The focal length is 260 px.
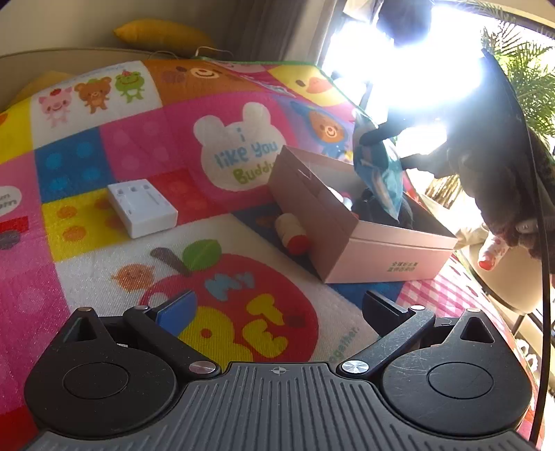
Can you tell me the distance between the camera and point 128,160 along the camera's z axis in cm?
27.8

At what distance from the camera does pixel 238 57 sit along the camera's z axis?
0.836 meters

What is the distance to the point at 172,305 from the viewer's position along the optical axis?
0.356 feet

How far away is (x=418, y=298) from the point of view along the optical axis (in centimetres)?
25.8

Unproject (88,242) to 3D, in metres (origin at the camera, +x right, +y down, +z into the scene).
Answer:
(-0.157, 0.011, 0.173)

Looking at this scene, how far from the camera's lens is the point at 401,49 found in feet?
4.876

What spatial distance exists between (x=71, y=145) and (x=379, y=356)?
0.361 meters

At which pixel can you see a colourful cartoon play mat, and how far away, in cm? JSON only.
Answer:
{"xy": [103, 156], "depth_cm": 25.9}

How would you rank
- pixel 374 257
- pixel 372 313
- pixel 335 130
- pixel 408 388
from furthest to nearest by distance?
pixel 335 130 > pixel 374 257 > pixel 372 313 > pixel 408 388

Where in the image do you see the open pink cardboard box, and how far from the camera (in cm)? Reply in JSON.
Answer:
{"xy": [381, 256], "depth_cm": 23.5}

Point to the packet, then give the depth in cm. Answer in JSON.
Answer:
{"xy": [380, 173], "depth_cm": 25.8}

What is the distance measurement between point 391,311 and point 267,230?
0.193 metres

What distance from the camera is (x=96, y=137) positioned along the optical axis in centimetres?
25.6

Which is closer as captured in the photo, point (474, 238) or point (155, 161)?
point (155, 161)

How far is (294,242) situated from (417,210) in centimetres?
22.1

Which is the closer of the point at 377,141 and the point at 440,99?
the point at 440,99

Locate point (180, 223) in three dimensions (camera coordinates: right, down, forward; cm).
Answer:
(-9.5, -0.5, 24.0)

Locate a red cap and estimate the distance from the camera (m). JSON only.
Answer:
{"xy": [299, 245], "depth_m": 0.252}

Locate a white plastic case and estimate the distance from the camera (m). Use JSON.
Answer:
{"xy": [142, 207], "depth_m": 0.212}

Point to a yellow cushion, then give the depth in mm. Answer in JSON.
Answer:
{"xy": [162, 35], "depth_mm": 658}

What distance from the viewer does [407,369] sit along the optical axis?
54 millimetres

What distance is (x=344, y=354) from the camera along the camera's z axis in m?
0.169

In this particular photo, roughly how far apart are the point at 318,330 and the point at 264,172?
260 mm
